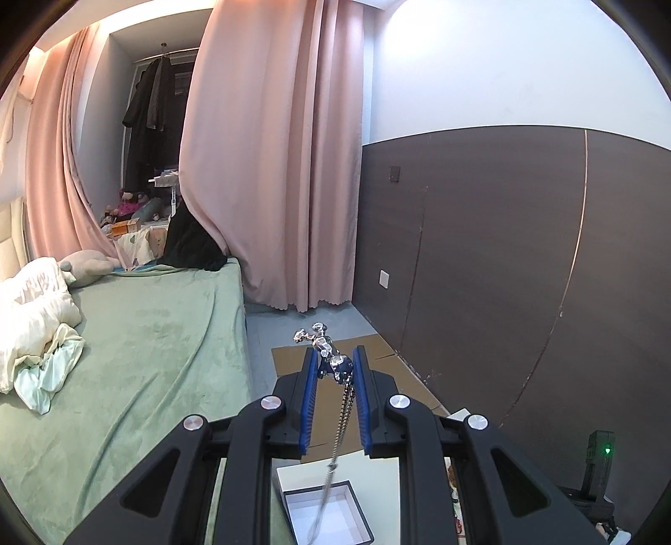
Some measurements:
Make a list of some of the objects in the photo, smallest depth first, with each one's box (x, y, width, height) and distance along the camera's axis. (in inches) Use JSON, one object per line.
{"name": "white box", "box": [277, 451, 123, 94], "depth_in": 14.2}
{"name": "orange box", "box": [110, 218, 30, 19], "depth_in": 49.6}
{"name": "black cloth", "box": [157, 201, 70, 70], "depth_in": 49.9}
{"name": "white blanket", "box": [114, 228, 46, 42], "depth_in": 51.8}
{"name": "pink curtain", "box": [179, 0, 184, 311], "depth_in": 54.6}
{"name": "brown cardboard sheet", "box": [272, 334, 169, 129], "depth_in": 56.3}

